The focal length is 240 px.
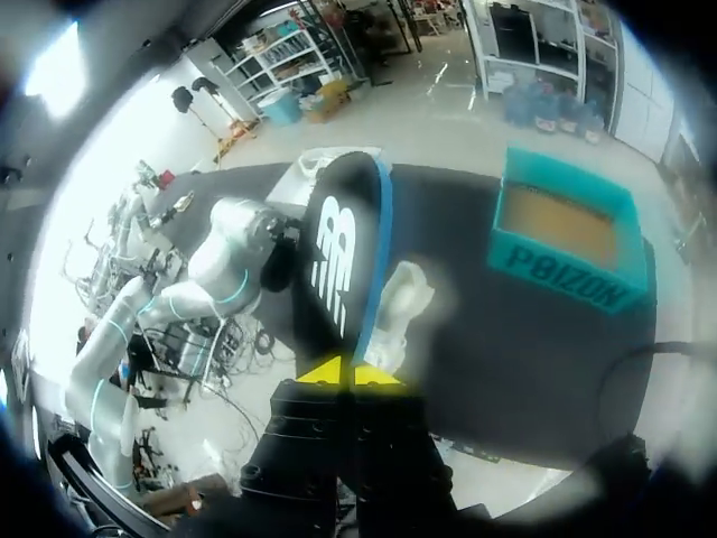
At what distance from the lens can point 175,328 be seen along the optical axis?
1532 millimetres

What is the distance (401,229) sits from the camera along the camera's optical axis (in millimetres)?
645

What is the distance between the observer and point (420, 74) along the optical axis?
2.58 metres

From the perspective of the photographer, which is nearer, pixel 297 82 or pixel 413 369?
pixel 413 369

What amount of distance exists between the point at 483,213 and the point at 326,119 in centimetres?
302.1

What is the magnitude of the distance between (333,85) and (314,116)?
54.0cm

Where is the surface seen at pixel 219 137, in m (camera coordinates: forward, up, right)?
(3.673, 2.715, -2.665)

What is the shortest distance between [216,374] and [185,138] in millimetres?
4139

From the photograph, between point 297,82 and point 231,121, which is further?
point 231,121

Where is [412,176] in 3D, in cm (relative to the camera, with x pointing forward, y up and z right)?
(71.2, 31.1, 20.2)

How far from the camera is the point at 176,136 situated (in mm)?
2904

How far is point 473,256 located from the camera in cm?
52.7

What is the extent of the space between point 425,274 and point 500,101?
271.6 cm

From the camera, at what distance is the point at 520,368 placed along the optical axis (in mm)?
376

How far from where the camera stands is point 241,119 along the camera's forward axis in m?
3.84

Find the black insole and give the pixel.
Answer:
(342,252)

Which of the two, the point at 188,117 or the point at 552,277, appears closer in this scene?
the point at 552,277

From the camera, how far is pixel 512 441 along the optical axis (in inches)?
12.25
